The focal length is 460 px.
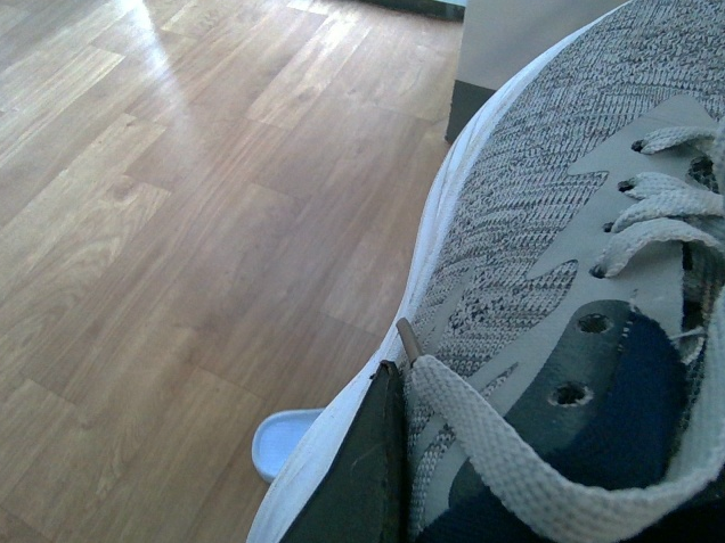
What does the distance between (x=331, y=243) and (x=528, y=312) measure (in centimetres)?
59.8

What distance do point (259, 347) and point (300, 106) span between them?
0.485 m

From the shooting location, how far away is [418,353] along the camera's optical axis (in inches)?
3.56

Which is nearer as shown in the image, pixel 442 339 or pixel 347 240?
pixel 442 339

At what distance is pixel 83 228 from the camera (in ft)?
2.338

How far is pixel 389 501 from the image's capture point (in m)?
0.062

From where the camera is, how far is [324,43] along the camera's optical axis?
37.41 inches

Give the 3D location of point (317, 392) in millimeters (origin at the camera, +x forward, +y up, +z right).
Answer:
(546, -146, -54)

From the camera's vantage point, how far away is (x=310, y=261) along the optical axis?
658 millimetres

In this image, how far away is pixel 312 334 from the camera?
23.28 inches

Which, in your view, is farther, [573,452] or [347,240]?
[347,240]

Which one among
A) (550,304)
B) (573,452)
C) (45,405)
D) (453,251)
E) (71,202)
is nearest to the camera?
(573,452)

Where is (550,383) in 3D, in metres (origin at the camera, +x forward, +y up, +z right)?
(0.069, -0.017, 0.029)

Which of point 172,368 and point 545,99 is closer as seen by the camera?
point 545,99

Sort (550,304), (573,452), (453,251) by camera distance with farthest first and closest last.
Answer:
(453,251), (550,304), (573,452)

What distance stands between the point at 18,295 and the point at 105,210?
0.177 m

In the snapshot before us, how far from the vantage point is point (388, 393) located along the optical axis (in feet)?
0.273

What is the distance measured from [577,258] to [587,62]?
78 mm

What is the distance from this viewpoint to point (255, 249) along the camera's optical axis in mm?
672

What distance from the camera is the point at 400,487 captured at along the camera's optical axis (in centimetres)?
6.7

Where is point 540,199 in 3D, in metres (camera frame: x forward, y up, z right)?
(0.101, 0.016, 0.039)

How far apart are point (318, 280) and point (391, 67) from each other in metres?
0.503
